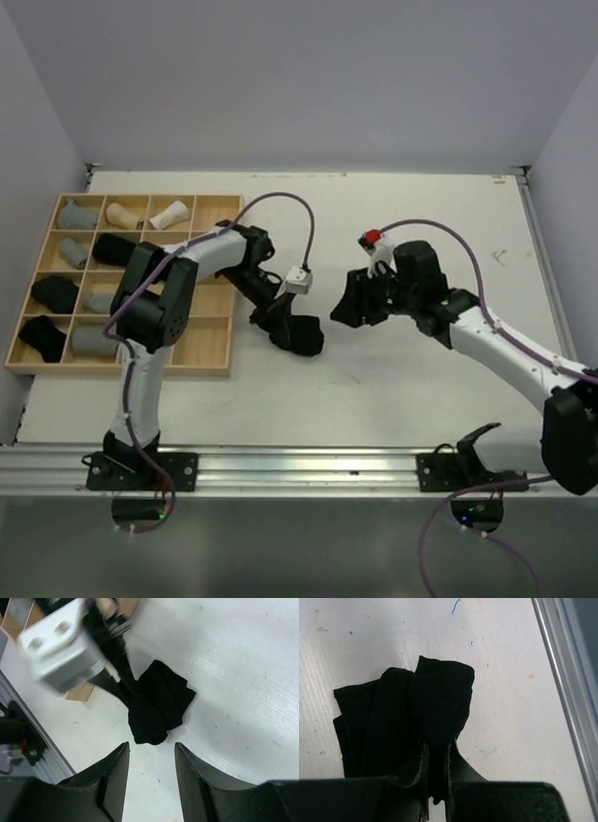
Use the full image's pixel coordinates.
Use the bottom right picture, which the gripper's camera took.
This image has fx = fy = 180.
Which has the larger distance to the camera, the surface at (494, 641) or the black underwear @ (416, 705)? the surface at (494, 641)
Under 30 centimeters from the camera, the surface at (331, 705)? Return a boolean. true
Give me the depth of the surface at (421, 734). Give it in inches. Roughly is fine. around 5 inches
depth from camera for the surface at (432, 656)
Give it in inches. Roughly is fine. around 7 inches
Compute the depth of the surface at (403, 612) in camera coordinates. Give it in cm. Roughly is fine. around 17 centimeters
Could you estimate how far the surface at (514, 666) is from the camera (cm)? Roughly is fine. around 23 centimeters
